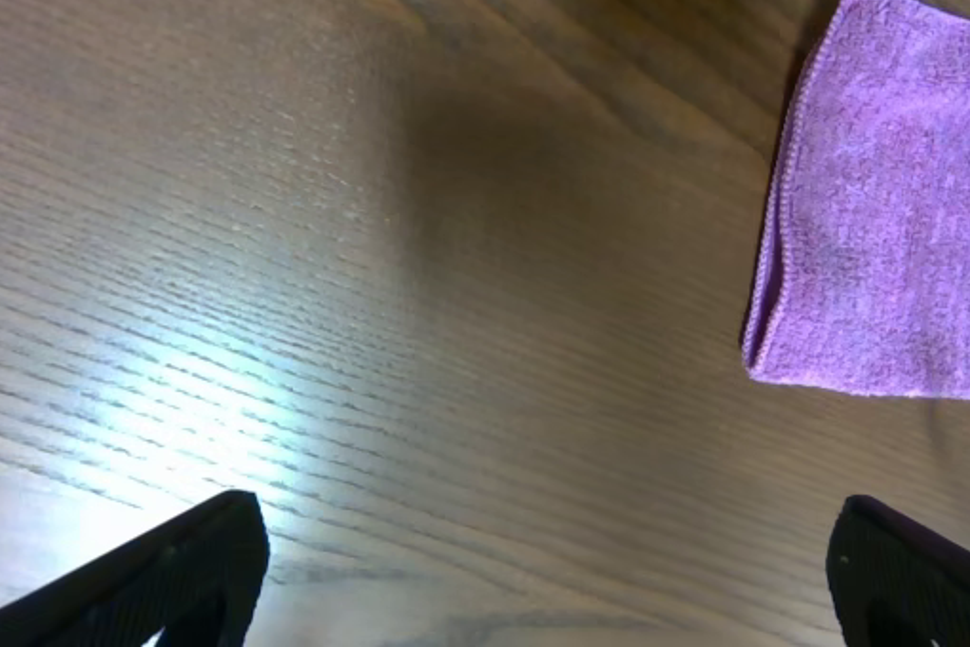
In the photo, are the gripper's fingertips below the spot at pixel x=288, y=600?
no
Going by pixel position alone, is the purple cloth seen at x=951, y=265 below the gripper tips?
no
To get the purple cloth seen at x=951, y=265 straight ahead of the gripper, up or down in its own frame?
down
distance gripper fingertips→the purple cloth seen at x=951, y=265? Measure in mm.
248mm
